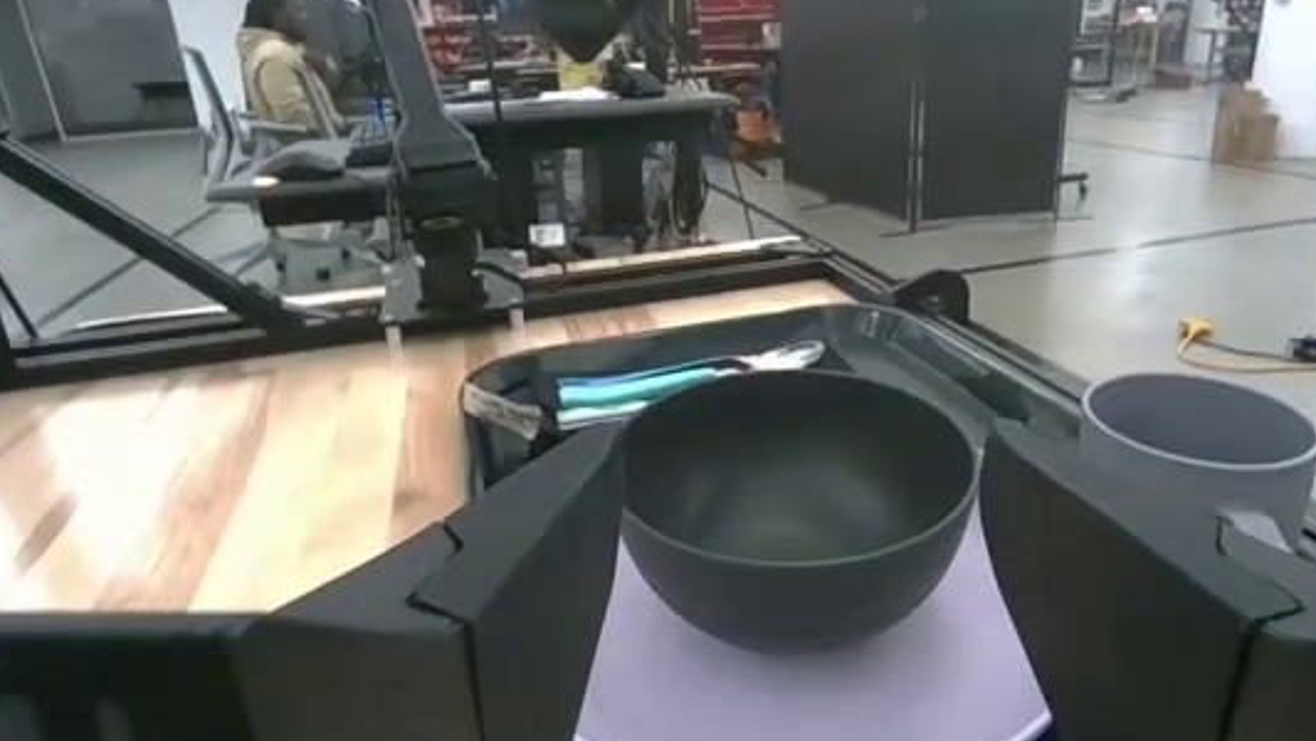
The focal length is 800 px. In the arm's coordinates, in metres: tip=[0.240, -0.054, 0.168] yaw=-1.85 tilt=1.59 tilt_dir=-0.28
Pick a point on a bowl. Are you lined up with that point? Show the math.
Bowl: at (793, 492)
Going straight down, the gripper lands: below the picture
Offset right in the picture ~ 0.020 m
Offset up in the picture ~ 0.231 m
Picture right, in the arm's axes = (cos(yaw), sin(yaw)) = (cos(-1.85), sin(-1.85)) = (-0.276, -0.961)
Picture up, in the arm's axes = (-sin(yaw), cos(yaw)) = (0.961, -0.276)
Move = offset right * picture right + offset up * picture up = 0.020 * (-0.276, -0.961) + 0.231 * (0.961, -0.276) = (0.216, -0.083) m
Target = tip + move = (0.240, -0.054) + (0.216, -0.083) = (0.456, -0.137) m
Length of the move = sqrt(0.216**2 + (-0.083)**2) = 0.231 m
Lined up (within 0.02 m)? 0.231 >= 0.02, so no
